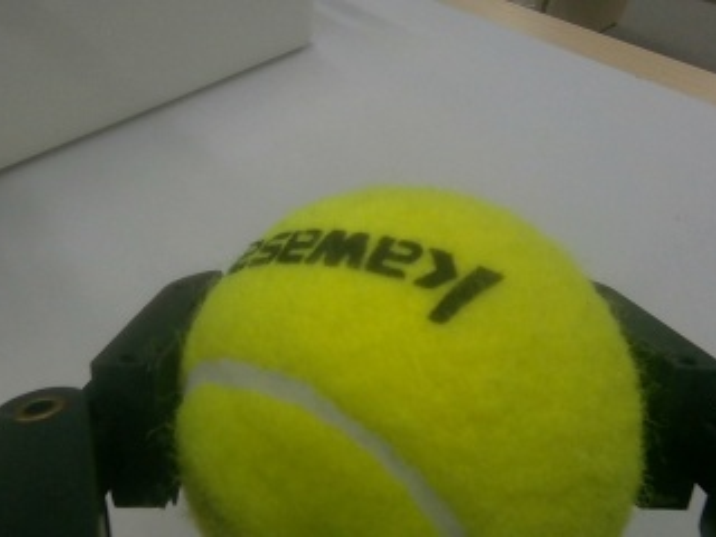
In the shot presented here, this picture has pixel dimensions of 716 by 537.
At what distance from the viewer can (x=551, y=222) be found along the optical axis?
253 mm

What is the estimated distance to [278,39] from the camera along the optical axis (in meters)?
0.344

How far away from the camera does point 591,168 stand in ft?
0.925

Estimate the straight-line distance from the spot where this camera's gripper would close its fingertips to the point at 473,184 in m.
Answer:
0.176

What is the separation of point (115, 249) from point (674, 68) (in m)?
0.446

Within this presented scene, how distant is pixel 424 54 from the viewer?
0.367m

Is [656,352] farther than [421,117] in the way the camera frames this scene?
No

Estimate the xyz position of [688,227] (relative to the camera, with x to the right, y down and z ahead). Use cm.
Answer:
(16.8, -2.1, 25.3)

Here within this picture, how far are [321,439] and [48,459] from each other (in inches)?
1.31

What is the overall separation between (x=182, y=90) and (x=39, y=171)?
0.101 metres

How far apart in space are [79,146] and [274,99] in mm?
124

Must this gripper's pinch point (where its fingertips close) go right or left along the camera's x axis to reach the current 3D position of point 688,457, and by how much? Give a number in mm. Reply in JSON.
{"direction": "right", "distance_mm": 43}

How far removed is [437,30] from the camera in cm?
39.7

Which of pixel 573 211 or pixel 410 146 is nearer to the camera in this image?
pixel 573 211

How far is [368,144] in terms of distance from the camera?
0.292m

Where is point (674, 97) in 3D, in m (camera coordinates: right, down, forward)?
(0.214, -0.116, 0.336)

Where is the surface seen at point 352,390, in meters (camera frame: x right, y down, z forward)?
(-0.001, 0.011, 0.043)

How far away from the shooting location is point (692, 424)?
71 millimetres

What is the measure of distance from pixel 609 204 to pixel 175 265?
0.225 meters

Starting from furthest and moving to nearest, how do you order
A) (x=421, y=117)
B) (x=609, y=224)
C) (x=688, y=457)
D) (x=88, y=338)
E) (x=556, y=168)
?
(x=421, y=117), (x=556, y=168), (x=609, y=224), (x=88, y=338), (x=688, y=457)

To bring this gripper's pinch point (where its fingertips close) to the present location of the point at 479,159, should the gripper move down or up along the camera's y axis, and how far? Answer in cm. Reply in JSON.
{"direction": "up", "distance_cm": 6.9}

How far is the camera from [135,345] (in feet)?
0.230

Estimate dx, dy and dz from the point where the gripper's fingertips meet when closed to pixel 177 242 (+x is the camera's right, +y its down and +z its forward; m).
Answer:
(-0.093, -0.019, 0.124)

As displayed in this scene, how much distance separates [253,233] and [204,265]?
0.029 metres

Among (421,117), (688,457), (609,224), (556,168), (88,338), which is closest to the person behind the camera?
(688,457)

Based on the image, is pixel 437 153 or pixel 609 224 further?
pixel 437 153

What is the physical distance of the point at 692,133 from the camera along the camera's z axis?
0.307 metres
